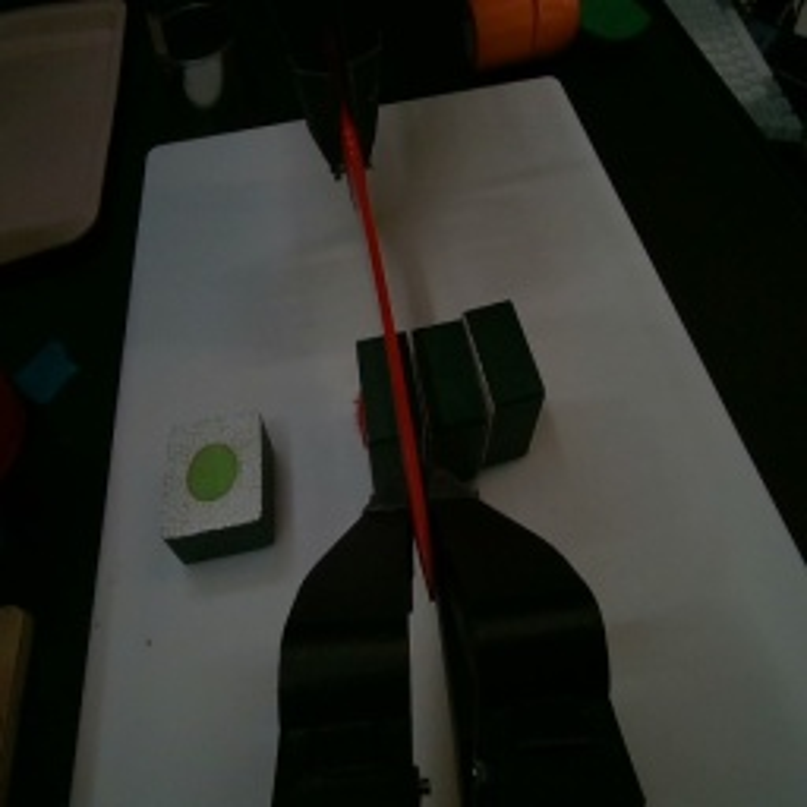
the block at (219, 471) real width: 42 millimeters
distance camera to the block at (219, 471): 194 millimeters
